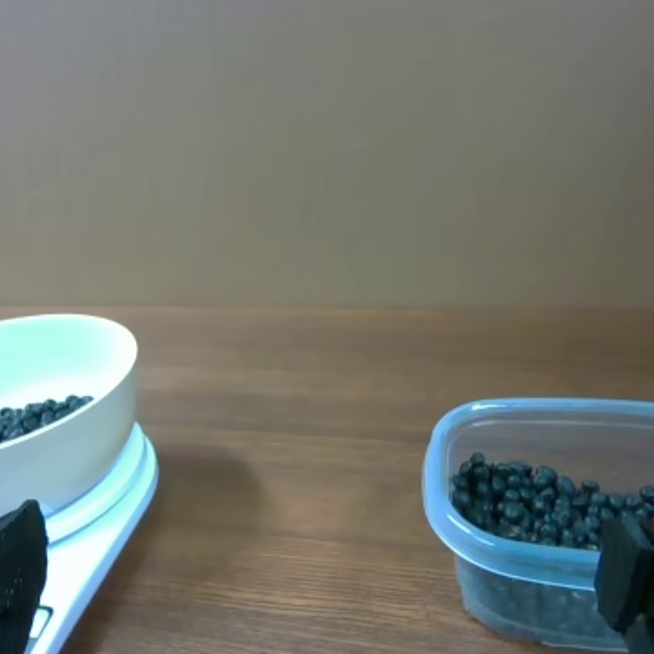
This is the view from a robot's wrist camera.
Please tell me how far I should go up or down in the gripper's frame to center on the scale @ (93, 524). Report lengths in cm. down: 16.8
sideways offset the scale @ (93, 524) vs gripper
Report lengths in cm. left: 13.6
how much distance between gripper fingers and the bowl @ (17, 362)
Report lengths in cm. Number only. 38.2
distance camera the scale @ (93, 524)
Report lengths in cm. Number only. 33.1
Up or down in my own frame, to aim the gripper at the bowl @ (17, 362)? down
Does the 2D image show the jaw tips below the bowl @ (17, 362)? yes
